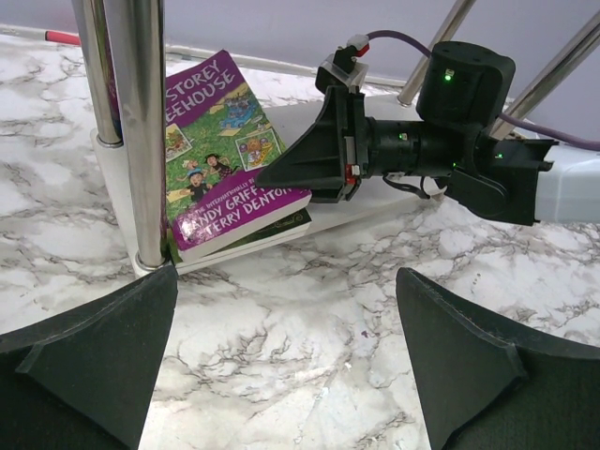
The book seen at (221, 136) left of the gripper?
Yes

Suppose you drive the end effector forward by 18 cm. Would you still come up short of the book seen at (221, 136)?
Yes

